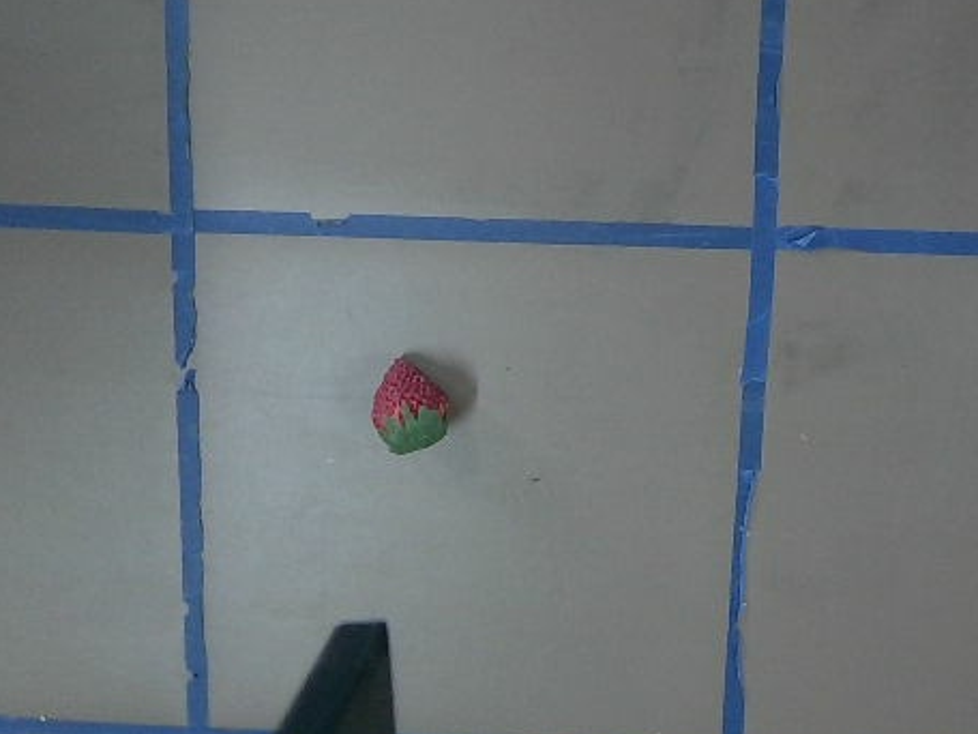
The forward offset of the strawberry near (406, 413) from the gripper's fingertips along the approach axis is 0.236 meters.
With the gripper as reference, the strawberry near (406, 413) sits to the left.
